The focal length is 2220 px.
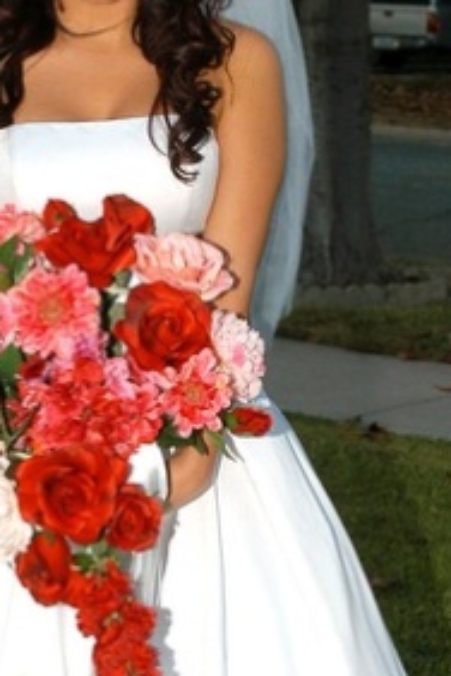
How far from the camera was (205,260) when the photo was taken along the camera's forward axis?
3279mm

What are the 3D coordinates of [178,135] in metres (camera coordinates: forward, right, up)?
(3.75, -0.08, 0.34)

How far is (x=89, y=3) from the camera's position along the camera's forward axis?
388cm

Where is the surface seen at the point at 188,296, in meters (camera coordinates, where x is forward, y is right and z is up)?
(3.20, -0.05, 0.06)

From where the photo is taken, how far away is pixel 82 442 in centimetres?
312

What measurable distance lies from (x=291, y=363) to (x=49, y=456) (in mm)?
7338

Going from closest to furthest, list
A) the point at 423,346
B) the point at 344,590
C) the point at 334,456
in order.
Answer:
the point at 344,590
the point at 334,456
the point at 423,346

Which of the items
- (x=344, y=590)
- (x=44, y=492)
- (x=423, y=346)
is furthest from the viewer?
(x=423, y=346)

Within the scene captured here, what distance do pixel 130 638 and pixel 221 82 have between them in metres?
1.14

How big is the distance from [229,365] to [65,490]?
1.21 feet

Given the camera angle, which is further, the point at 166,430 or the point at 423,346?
the point at 423,346

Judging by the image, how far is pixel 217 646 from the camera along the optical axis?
11.6 ft

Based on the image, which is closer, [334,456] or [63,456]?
[63,456]

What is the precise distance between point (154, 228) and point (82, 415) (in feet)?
1.75

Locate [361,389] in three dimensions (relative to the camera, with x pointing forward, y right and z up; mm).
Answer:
(9782, 596, -227)

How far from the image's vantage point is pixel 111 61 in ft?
12.9

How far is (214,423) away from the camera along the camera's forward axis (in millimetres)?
3263

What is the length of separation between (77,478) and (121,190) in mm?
778

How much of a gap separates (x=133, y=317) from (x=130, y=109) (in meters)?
0.72

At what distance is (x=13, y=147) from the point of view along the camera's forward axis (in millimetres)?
3727

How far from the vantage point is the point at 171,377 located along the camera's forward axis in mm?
3195

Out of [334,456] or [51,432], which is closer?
[51,432]

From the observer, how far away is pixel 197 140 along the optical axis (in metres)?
3.76
